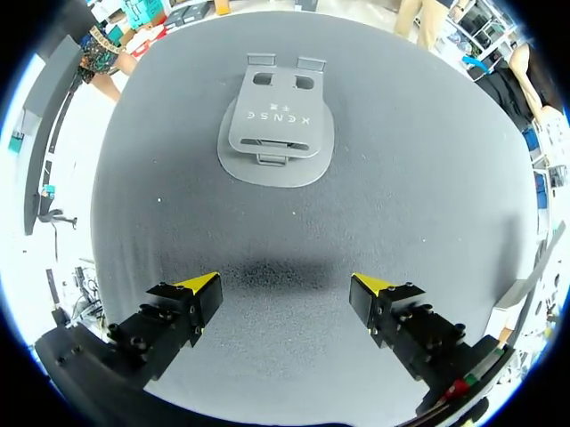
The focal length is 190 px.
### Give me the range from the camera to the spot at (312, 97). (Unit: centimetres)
It's 11.2 cm away.

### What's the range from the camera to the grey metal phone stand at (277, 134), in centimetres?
It's 10.8 cm away.

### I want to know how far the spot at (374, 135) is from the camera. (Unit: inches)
Depth: 5.2 in.

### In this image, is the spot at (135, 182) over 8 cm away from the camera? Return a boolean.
True

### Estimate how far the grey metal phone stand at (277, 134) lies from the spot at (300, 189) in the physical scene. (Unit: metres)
My estimate is 0.040 m.

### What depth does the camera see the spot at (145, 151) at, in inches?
The depth is 4.8 in.

